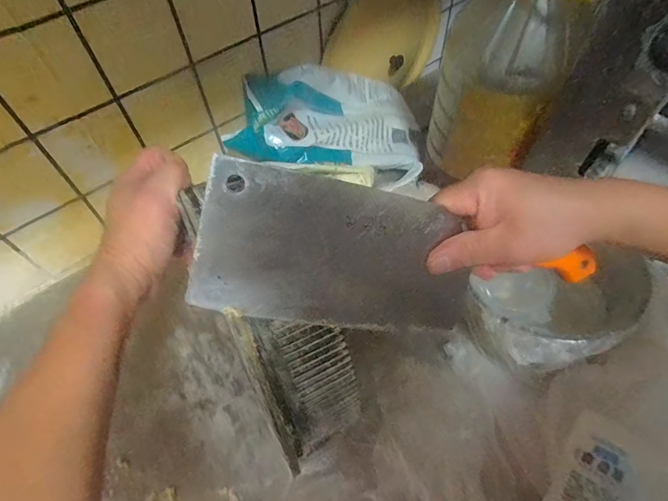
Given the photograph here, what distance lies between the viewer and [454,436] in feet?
1.28

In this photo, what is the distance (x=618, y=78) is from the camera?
355 millimetres

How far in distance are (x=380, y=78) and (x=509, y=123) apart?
30.1 centimetres

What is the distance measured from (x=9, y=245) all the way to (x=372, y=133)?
500 millimetres

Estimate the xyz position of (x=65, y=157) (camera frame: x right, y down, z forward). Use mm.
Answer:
(-318, -110, 483)

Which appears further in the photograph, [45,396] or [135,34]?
[135,34]

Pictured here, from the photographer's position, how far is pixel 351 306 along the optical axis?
0.888ft

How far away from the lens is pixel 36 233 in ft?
1.71

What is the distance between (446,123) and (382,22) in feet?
0.79

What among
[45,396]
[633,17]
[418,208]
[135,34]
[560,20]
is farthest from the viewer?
[135,34]

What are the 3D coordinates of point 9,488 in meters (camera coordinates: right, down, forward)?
(-0.138, 0.101, 0.174)

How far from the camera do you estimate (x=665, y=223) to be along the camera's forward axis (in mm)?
241

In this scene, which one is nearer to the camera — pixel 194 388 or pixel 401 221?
pixel 401 221

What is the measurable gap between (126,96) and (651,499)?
670 mm

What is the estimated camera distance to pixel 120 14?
0.42m

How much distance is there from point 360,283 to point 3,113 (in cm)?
41.3

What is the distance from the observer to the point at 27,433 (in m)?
0.19

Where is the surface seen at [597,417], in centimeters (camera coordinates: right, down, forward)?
(23.4, 14.8, 36.1)

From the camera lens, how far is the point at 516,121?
1.472 ft

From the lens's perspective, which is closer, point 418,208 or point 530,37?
point 418,208

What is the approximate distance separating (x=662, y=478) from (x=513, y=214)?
30.2 centimetres

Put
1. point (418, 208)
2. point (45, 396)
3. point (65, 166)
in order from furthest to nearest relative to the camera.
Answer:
point (65, 166)
point (418, 208)
point (45, 396)

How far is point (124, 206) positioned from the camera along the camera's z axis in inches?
10.49
